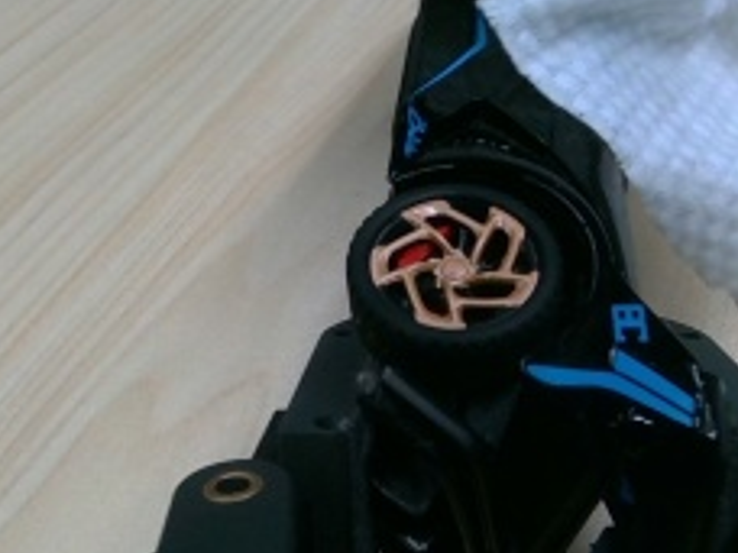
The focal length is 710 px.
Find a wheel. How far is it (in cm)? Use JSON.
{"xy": [454, 257], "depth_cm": 8.3}
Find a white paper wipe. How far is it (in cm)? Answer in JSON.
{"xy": [707, 40], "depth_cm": 10.2}
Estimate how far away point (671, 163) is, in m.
0.085
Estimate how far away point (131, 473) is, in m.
0.130
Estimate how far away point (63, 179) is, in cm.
17.6
